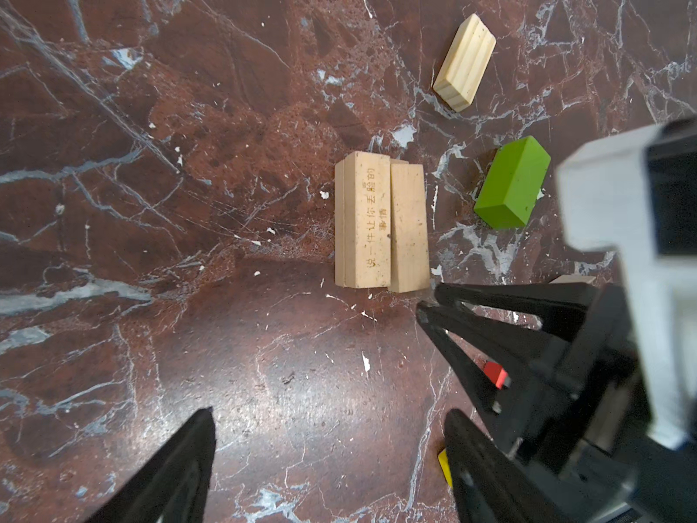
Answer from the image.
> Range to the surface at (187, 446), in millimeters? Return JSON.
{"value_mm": 75}
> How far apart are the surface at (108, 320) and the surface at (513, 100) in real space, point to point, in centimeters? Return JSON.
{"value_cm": 34.2}
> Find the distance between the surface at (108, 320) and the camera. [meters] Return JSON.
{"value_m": 0.144}
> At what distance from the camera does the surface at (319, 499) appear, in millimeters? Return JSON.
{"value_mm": 196}
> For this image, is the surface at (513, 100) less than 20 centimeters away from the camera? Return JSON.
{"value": false}
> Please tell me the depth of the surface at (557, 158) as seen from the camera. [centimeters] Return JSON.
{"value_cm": 30.1}
